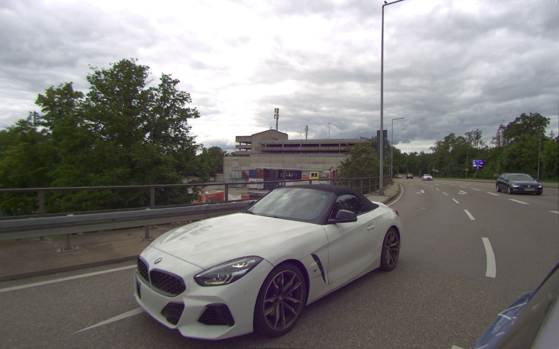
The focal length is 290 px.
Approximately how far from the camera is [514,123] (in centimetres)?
6066

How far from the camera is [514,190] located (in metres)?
19.8

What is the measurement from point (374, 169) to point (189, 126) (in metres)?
24.6

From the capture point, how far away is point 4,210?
19.5 metres

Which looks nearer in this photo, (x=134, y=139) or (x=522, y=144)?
(x=134, y=139)

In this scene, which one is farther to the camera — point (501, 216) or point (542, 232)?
point (501, 216)

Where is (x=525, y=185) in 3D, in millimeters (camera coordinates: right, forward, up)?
(16589, 19158, -912)

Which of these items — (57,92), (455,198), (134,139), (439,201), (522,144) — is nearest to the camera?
(439,201)

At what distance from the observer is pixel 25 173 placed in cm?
1878

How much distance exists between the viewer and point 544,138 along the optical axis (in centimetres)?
4978

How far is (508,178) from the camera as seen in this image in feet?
68.3

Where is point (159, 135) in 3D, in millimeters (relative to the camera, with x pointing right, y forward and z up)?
(-7121, 17771, 2111)

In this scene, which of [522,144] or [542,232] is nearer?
[542,232]

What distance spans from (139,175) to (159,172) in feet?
6.18

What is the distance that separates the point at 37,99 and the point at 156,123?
10547 millimetres

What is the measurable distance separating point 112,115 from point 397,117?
47.8 meters

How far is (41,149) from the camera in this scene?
22137mm

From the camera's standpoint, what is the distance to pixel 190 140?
64.9 feet

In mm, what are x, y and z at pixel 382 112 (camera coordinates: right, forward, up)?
(6400, 17289, 3346)

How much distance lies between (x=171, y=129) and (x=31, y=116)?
948cm

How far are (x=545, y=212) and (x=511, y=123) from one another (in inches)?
2602

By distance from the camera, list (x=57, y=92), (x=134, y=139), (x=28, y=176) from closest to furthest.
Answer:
(x=134, y=139)
(x=28, y=176)
(x=57, y=92)

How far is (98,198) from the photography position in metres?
13.7
